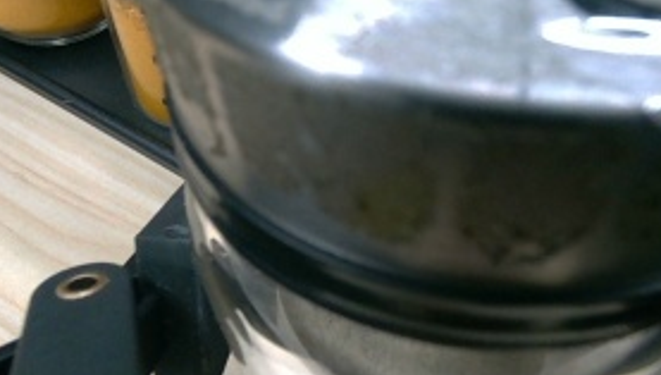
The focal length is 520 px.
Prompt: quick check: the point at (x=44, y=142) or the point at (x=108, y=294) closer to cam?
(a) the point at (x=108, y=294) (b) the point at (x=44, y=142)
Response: a

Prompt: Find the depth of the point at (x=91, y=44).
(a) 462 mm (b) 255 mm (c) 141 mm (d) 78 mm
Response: b

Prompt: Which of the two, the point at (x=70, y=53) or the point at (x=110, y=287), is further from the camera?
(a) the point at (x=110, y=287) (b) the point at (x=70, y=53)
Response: b

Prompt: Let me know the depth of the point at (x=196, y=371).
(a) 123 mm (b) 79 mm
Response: b

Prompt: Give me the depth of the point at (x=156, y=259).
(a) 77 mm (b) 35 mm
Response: a

